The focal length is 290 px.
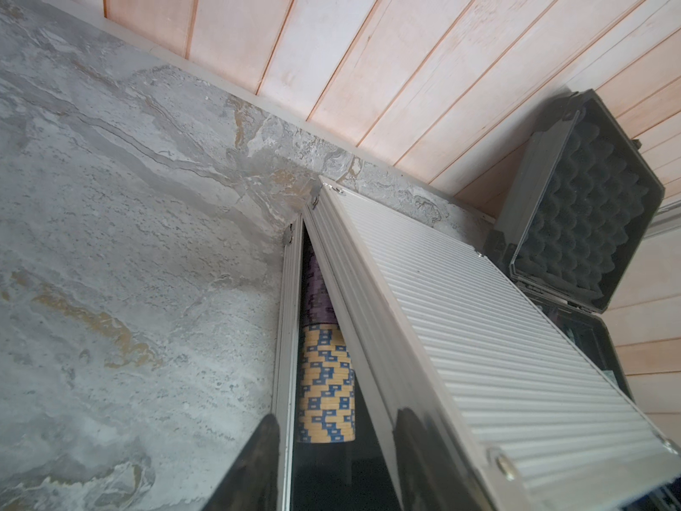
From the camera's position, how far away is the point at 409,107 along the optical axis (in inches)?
13.90

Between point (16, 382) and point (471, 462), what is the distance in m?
0.204

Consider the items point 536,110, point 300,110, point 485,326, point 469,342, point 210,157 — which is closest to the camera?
point 469,342

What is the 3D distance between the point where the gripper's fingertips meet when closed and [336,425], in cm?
9.3

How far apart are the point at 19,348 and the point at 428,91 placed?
39.6 cm

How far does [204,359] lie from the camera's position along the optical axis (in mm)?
185

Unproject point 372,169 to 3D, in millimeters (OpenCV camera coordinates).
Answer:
(40, -100, 358)

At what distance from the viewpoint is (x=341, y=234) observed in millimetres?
168

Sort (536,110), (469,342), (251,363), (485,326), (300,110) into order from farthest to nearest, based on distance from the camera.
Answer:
(536,110) > (300,110) > (251,363) > (485,326) > (469,342)

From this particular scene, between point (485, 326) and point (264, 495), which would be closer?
point (264, 495)

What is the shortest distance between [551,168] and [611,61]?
0.408 feet

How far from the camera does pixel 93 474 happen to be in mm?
140

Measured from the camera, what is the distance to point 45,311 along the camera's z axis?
0.499 feet

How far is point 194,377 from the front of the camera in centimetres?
17.8

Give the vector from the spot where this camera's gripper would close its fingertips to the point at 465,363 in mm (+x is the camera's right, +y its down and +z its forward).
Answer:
(56, -7, 33)

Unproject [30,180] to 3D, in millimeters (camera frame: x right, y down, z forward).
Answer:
(-184, -42, 169)

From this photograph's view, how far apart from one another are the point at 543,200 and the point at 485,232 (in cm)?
10.7

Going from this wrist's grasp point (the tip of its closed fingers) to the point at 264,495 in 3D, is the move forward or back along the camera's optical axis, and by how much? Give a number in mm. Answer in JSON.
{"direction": "back", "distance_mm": 26}

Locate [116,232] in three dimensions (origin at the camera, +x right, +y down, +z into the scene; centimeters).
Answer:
(-14.5, -1.4, 18.4)

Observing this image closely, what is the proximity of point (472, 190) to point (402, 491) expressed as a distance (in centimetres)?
48.9

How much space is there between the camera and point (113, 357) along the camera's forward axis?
161mm

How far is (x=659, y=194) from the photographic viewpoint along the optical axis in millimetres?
453

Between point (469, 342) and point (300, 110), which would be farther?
point (300, 110)

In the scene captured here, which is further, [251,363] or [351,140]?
[351,140]

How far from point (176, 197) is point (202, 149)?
1.98 inches

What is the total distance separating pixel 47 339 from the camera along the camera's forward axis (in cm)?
14.9

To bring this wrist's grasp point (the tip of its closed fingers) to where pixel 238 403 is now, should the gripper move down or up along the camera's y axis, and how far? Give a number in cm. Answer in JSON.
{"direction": "down", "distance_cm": 3.9}
